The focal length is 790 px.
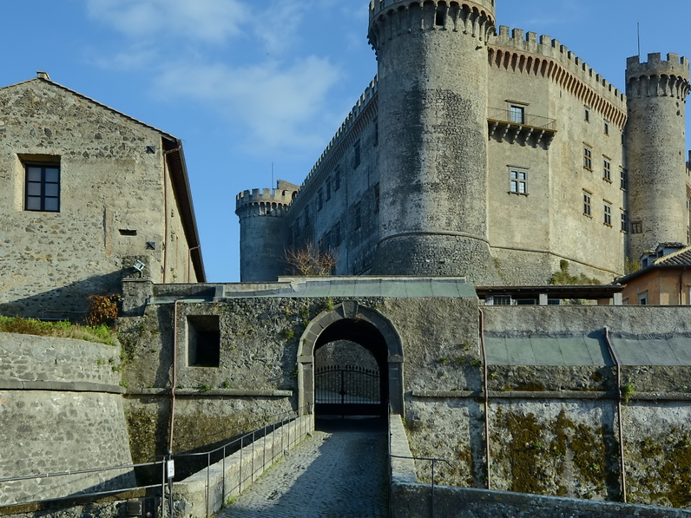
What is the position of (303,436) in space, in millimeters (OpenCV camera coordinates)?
(-1086, 4577, 20596)

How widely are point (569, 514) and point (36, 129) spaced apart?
19117 millimetres

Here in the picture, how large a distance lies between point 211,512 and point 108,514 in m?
1.50

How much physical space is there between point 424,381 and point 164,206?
941 cm

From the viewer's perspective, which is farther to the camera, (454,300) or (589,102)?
(589,102)

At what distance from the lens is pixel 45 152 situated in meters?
23.4

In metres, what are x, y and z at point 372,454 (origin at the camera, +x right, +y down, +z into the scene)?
(0.63, 4.51, 18.41)

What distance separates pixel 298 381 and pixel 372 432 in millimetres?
2544

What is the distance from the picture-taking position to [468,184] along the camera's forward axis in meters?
38.3

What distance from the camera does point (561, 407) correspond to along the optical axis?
68.8 feet

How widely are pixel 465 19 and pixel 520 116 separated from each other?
6630 mm

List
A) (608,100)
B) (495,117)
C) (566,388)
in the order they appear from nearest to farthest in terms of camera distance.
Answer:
(566,388) → (495,117) → (608,100)

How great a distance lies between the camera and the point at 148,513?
1176 cm

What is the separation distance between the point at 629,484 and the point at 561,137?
28710 mm

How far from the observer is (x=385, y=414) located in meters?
27.7

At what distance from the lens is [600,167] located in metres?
49.2

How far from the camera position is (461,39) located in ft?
128

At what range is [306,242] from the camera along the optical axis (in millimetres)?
62021

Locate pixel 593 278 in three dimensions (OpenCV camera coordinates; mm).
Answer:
(14410, 1157, 46073)

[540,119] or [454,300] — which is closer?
[454,300]

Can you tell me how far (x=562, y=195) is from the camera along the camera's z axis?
4480cm

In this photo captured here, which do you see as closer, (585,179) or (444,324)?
(444,324)

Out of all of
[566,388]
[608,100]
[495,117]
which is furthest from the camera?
[608,100]
